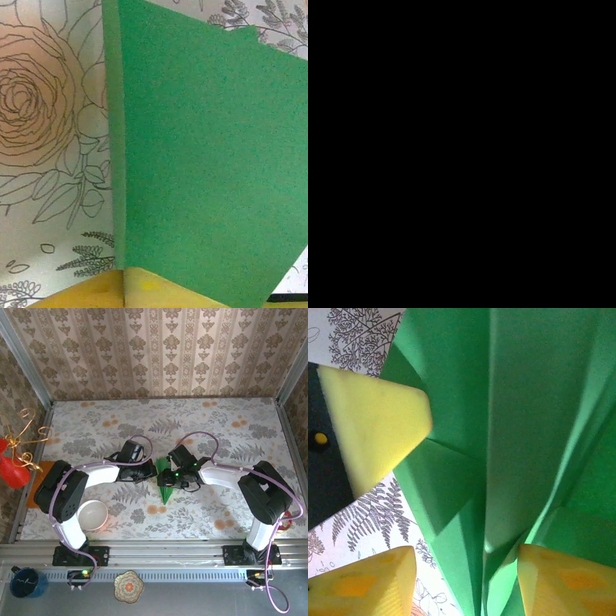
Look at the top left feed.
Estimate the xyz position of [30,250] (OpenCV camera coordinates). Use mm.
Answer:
(-37, 29, 98)

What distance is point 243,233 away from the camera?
0.115 m

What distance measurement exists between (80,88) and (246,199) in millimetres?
63

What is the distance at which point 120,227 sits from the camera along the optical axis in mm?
115

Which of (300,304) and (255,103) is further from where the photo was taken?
(300,304)

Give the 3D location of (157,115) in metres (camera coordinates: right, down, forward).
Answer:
(0.001, -0.012, 0.107)

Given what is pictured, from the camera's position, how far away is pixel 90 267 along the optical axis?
0.116 meters

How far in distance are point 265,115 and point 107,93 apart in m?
0.049

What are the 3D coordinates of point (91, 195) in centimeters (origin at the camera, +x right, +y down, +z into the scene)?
(-2.1, 1.4, 11.2)

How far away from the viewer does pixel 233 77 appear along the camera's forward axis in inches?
4.07

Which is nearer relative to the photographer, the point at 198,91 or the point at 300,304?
the point at 198,91

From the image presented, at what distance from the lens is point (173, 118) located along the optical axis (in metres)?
0.107

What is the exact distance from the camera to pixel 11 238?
9.4cm

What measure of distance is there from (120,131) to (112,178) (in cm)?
1.7

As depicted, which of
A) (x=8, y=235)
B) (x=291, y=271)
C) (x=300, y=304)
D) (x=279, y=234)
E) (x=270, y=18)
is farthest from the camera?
(x=291, y=271)

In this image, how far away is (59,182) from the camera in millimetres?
102

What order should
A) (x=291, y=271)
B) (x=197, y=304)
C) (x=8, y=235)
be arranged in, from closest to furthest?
(x=197, y=304) < (x=8, y=235) < (x=291, y=271)

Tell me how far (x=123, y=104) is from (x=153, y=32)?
24 mm

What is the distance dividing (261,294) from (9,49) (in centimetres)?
11.4

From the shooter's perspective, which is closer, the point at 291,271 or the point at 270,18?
the point at 270,18

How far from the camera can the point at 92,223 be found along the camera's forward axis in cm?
11.4

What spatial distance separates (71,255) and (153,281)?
0.039m

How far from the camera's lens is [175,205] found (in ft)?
0.372
